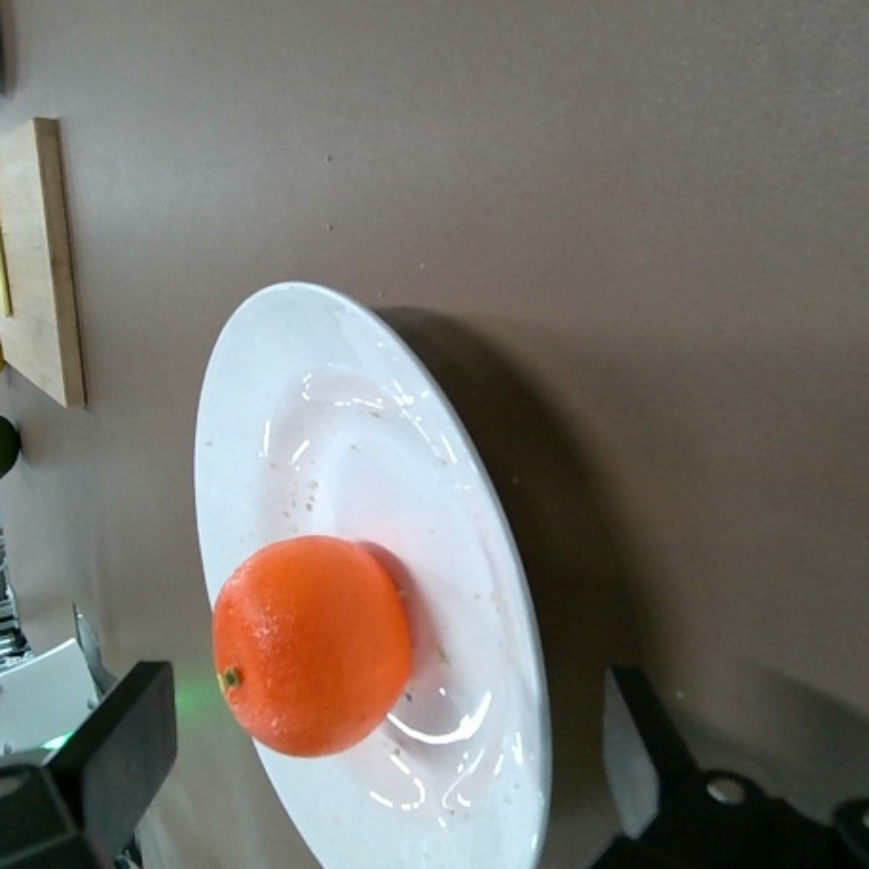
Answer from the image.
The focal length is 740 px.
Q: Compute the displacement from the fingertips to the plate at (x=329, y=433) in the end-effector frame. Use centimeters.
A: left: 3.3, then up: 3.9, then forward: 12.7
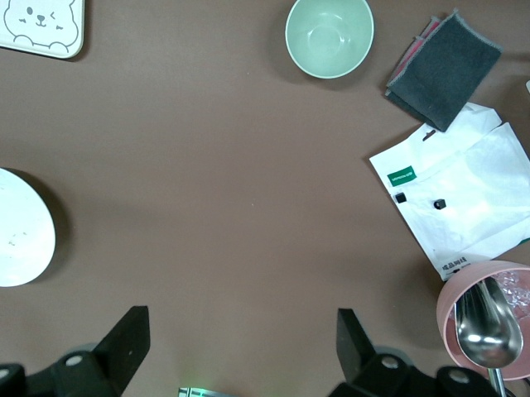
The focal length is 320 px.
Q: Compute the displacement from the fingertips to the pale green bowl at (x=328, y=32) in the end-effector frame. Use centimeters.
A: right: 10.5, then up: 27.1, then forward: 34.2
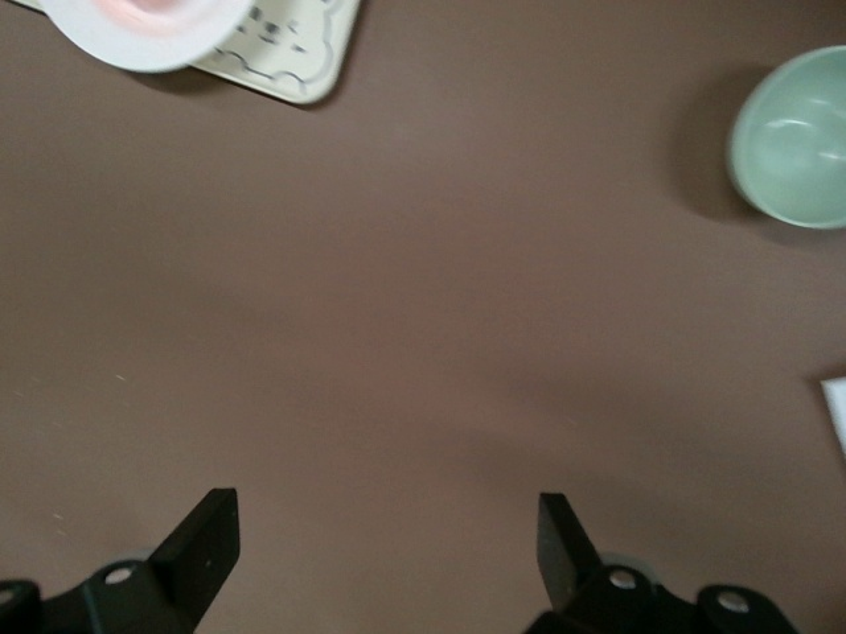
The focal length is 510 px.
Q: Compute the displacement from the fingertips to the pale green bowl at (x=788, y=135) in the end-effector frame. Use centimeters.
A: right: 29.3, then up: 17.4, then forward: 24.7
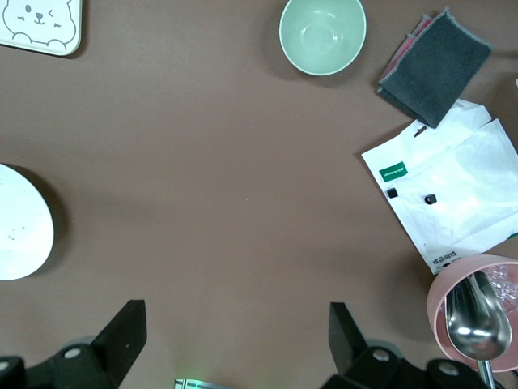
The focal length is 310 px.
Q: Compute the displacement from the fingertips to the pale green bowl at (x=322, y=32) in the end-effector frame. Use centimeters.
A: right: 10.7, then up: 26.9, then forward: 34.0
